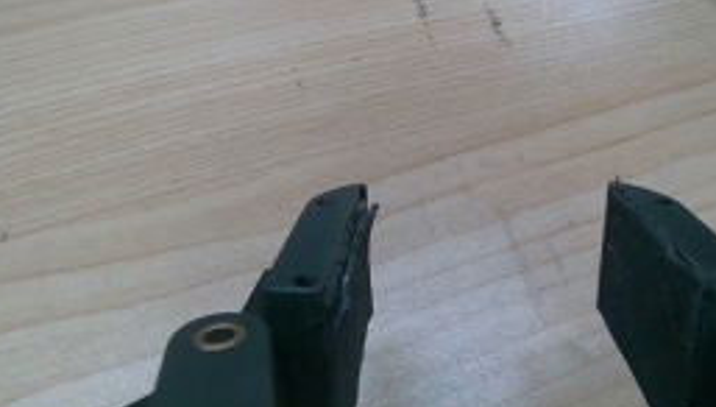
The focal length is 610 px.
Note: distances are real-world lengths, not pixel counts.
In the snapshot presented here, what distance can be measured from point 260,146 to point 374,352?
0.218 ft

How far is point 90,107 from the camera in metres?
0.18

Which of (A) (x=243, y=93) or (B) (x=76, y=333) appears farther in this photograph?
(A) (x=243, y=93)

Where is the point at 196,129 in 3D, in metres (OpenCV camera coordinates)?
(-0.045, -0.021, 0.176)

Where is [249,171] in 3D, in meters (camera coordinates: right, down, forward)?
(-0.029, -0.009, 0.167)

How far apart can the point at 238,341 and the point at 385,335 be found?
0.08 m

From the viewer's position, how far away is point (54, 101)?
0.607ft

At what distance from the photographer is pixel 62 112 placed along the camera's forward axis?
0.18 metres

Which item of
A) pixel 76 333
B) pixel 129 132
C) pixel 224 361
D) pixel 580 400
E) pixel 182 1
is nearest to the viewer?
pixel 224 361

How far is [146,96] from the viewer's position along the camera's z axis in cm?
18.3

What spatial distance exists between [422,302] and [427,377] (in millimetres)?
18

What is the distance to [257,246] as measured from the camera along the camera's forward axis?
156 millimetres

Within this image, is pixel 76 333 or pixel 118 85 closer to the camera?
pixel 76 333

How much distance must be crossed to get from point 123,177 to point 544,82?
0.396 ft

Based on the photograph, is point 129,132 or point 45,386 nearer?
point 45,386

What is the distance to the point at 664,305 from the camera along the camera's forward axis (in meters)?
0.08

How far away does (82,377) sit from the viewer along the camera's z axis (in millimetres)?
145

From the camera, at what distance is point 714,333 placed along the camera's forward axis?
6.8 cm

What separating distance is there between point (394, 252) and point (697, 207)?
0.08m

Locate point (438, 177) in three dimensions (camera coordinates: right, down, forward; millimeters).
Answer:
(22, -7, 161)

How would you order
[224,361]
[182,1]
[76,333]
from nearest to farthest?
[224,361] < [76,333] < [182,1]

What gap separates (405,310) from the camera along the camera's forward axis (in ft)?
0.47

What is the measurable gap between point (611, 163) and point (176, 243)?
0.12 m
